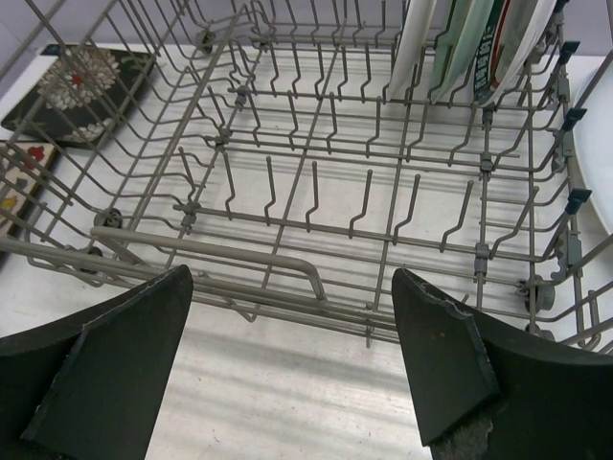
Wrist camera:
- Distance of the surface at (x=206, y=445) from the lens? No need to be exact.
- 34 centimetres, roughly.
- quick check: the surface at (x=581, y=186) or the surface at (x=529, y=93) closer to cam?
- The surface at (x=581, y=186) is in front.
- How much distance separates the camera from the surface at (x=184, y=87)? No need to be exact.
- Depth: 56 centimetres.
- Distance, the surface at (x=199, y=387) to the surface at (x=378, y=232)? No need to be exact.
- I get 24 centimetres.
